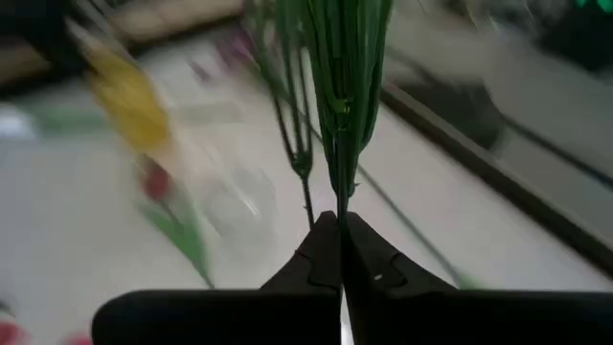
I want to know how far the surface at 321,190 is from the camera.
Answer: 401 mm
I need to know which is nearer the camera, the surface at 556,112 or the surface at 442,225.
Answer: the surface at 442,225
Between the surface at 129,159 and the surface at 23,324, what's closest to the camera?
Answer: the surface at 23,324
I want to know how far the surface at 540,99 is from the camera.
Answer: 1825 mm
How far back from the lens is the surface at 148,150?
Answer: 418 mm
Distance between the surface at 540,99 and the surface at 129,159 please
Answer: 2185 mm
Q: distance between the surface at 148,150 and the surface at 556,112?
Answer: 2130 mm
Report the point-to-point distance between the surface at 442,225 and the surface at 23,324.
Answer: 448 mm
